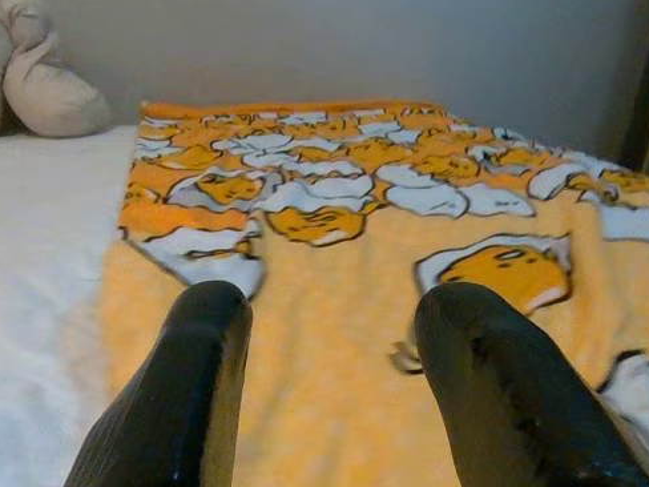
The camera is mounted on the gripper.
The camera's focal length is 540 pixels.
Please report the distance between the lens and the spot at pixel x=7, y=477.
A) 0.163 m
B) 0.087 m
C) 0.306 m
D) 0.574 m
C
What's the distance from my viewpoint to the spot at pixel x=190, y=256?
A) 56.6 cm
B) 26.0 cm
A
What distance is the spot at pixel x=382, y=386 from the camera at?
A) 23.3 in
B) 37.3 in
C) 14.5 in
C
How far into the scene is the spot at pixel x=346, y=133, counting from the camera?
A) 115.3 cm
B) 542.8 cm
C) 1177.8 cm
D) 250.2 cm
A
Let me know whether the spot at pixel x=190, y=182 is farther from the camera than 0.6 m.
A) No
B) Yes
B
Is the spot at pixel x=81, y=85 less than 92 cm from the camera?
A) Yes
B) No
B
